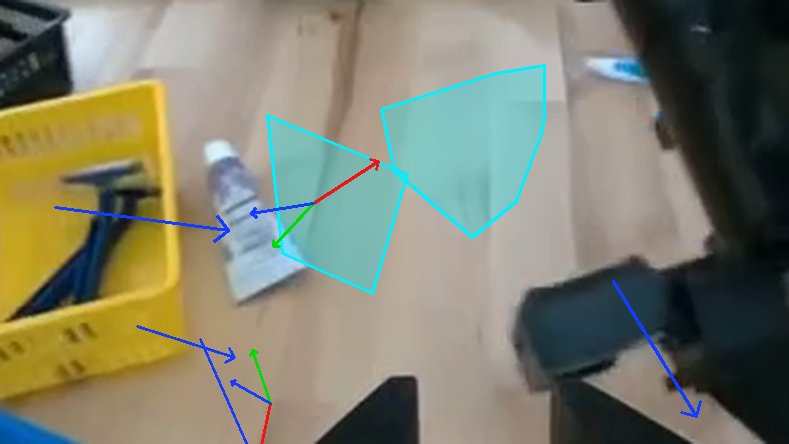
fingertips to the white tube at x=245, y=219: 29 cm.
